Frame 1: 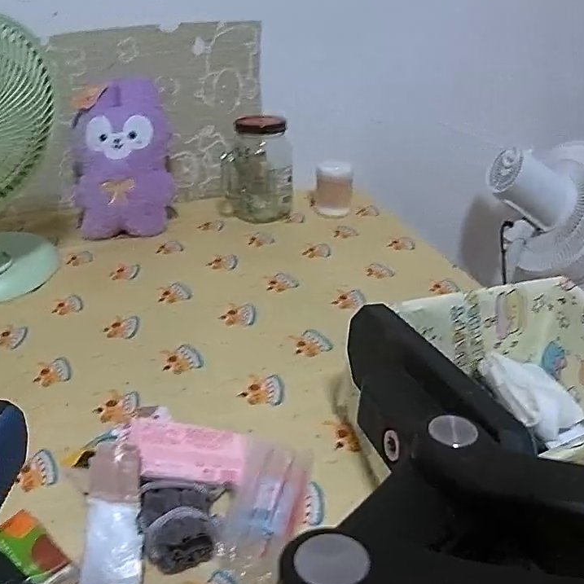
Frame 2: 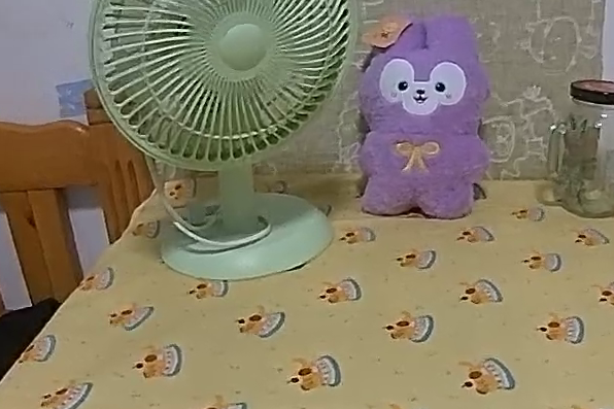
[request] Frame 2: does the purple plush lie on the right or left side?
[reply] Right
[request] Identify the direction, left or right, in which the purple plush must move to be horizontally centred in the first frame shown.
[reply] Right
